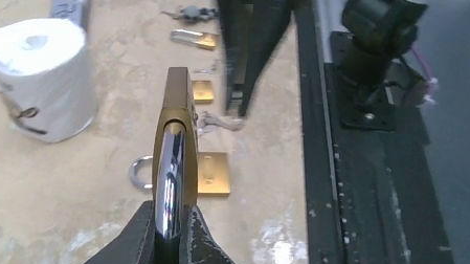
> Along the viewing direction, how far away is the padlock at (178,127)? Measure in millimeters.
140 millimeters
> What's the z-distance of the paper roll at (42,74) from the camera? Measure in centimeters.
42.4 centimeters
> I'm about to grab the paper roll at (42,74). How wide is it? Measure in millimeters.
104 millimeters
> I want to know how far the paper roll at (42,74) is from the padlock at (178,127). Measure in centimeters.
32.9 centimeters
